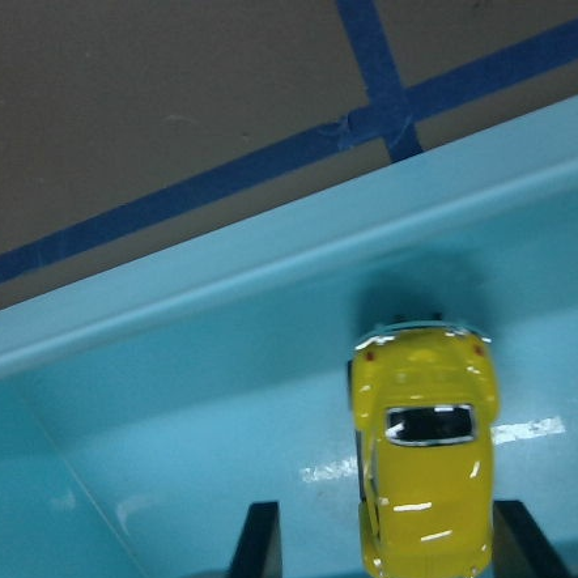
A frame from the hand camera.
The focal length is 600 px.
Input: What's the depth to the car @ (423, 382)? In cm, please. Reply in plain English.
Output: It's 16.7 cm away.
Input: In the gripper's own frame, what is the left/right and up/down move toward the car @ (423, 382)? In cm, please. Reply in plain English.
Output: I'd say 1.1 cm to the right and 3.9 cm up.
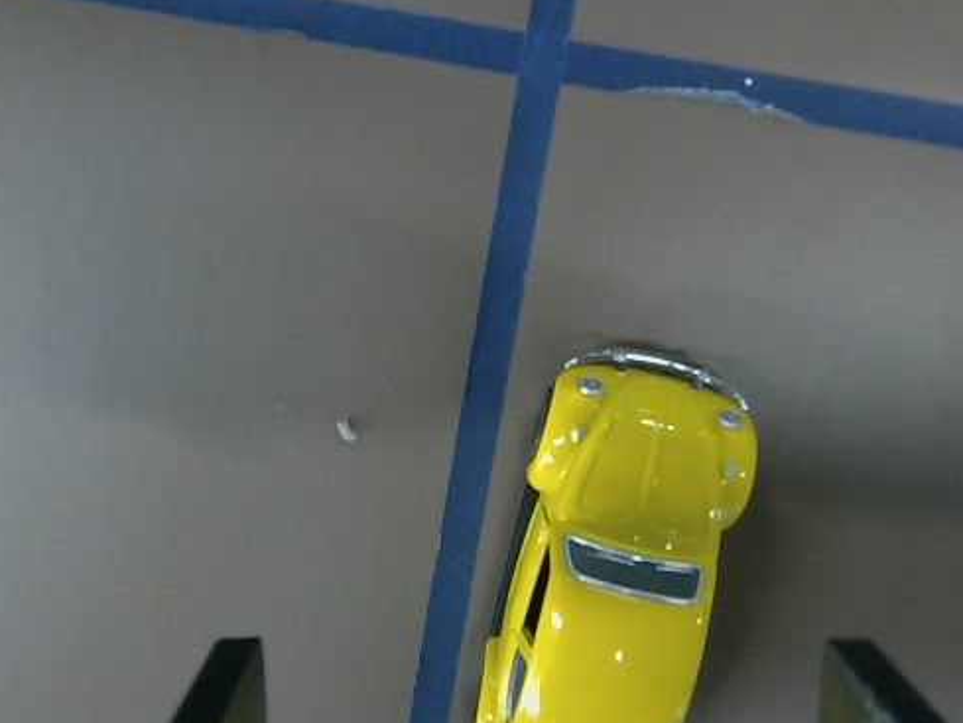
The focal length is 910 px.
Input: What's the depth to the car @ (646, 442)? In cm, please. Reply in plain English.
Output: It's 17.9 cm away.
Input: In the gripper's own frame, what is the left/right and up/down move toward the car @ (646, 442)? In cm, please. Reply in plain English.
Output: I'd say 2.3 cm to the right and 3.4 cm up.
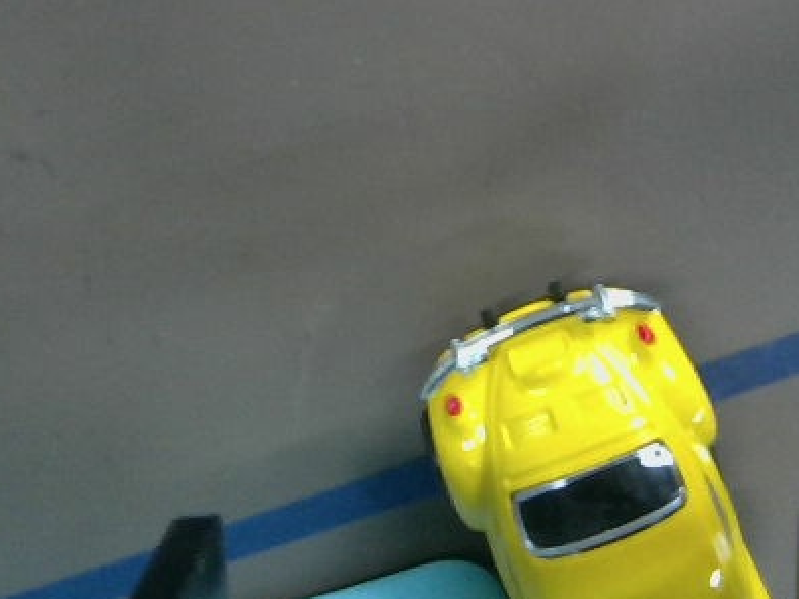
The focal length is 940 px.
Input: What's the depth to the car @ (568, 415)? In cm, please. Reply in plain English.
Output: It's 14.7 cm away.
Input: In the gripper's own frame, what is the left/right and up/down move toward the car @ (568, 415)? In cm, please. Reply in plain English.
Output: I'd say 0.9 cm to the right and 2.5 cm up.
